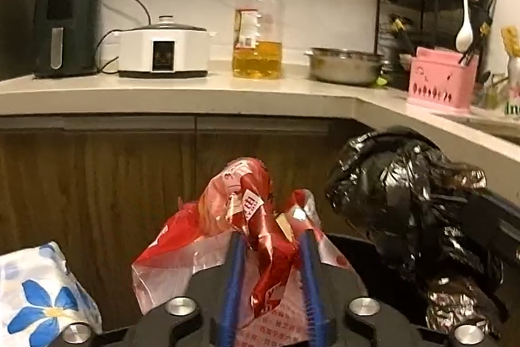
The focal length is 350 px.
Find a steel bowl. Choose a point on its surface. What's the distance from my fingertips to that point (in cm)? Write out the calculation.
Where the fingertips would meet: at (273, 247), depth ≈ 13.1 cm
Steel bowl: at (329, 63), depth ≈ 106.4 cm
Ahead = object depth - fingertip depth = 106.4 - 13.1 = 93.3 cm
Right of the fingertips ≈ 17.8 cm
Down from the fingertips ≈ -33.2 cm
Straight-line distance = sqrt(ahead^2 + right^2 + down^2) = sqrt(93.3^2 + 17.8^2 + (-33.2)^2) = 100.6 cm
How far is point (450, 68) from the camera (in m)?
0.661
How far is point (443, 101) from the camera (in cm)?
68.3
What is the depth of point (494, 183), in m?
0.340
